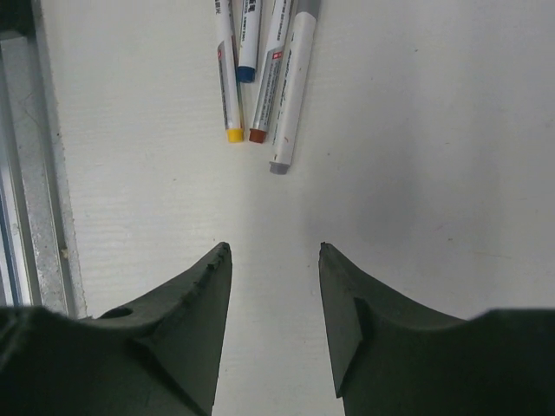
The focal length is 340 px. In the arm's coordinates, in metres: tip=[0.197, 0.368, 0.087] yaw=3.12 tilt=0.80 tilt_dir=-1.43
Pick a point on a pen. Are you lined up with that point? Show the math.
Pen: pixel (303, 21)
Going straight down, the gripper lands at: (293, 228)
Gap right in the image ≈ 0.006 m
Gap up in the image ≈ 0.119 m
Image right, in the arm's axes = (cos(yaw), sin(yaw)) = (cos(3.12), sin(3.12)) = (-1.000, 0.022)
Image up, in the arm's axes = (-sin(yaw), cos(yaw)) = (-0.022, -1.000)
Move = gap right × image right + gap up × image up = 0.006 × (-1.000, 0.022) + 0.119 × (-0.022, -1.000) = (-0.009, -0.119) m
New position = tip + move = (0.197, 0.368) + (-0.009, -0.119) = (0.188, 0.249) m
Length of the move = √((-0.009)² + (-0.119)²) = 0.119 m
Lined up (within 0.02 m)? 0.119 ≥ 0.02, so no
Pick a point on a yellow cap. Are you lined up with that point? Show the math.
Yellow cap: pixel (234, 133)
Going straight down, the gripper lands at: (293, 228)
Gap right in the image ≈ -0.035 m
Gap up in the image ≈ 0.058 m
Image right, in the arm's axes = (cos(yaw), sin(yaw)) = (cos(3.12), sin(3.12)) = (-1.000, 0.022)
Image up, in the arm's axes = (-sin(yaw), cos(yaw)) = (-0.022, -1.000)
Move = gap right × image right + gap up × image up = -0.035 × (-1.000, 0.022) + 0.058 × (-0.022, -1.000) = (0.034, -0.059) m
New position = tip + move = (0.197, 0.368) + (0.034, -0.059) = (0.231, 0.309) m
Length of the move = √(0.034² + (-0.059)²) = 0.068 m
Lined up (within 0.02 m)? 0.068 ≥ 0.02, so no
